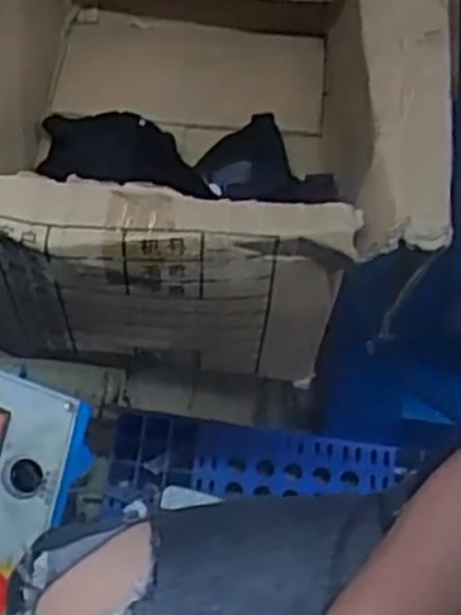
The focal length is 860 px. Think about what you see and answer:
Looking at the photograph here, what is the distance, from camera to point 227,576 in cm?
52.9

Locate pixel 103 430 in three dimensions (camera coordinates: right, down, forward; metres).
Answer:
(-0.221, 0.213, 1.470)

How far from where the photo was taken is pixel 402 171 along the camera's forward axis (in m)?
0.708

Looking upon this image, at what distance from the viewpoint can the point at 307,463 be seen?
1406mm

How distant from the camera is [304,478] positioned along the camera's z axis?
1.399 m

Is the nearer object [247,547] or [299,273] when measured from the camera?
[247,547]

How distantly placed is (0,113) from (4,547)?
559mm

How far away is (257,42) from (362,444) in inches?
25.80

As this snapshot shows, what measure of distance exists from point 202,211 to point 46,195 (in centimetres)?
12.7

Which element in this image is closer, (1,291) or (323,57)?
(1,291)

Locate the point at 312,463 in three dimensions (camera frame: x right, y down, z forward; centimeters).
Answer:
(13.2, 25.4, 140.6)

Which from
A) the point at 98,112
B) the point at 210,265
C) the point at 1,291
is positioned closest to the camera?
the point at 210,265

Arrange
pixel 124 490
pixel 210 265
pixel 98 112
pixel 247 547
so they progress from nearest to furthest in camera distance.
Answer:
1. pixel 247 547
2. pixel 210 265
3. pixel 98 112
4. pixel 124 490

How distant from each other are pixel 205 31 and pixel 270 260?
0.557m

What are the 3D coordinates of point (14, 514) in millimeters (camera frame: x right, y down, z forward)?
(-174, 167, 681)

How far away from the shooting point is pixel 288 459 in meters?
1.407

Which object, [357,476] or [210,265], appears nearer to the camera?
[210,265]

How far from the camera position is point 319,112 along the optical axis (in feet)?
3.532

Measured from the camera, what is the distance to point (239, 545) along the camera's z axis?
1.774 feet

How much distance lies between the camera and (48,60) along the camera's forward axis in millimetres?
1115

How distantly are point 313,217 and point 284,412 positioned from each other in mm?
871

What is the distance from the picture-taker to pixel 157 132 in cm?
104.6

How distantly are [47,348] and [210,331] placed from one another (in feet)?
0.596
